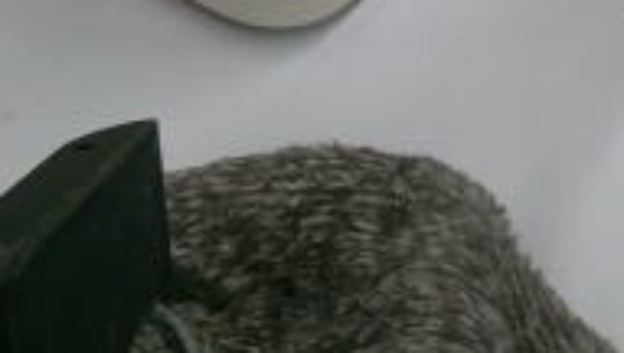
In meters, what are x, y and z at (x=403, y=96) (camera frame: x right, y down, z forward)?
(0.029, -0.025, 0.221)

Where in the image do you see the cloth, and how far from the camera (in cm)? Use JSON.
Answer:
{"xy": [361, 289], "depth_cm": 14.1}

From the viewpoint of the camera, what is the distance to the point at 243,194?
0.16m

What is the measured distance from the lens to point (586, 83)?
0.743ft

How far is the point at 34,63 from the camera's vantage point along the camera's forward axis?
22.4 cm

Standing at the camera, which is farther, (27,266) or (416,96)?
(416,96)

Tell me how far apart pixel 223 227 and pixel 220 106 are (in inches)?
2.74

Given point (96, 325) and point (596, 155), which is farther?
point (596, 155)

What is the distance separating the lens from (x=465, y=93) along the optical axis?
0.22 metres

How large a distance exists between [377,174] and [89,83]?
10.6 cm

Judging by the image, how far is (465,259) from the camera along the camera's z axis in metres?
0.13

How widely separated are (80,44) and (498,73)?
13.3cm

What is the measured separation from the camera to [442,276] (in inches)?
5.02

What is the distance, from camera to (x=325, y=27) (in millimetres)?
236

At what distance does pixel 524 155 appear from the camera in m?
0.21

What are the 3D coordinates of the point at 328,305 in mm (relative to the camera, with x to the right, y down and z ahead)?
(4, 26, 146)

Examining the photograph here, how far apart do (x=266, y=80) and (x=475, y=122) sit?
6.7cm

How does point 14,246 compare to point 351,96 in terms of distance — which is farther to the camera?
point 351,96
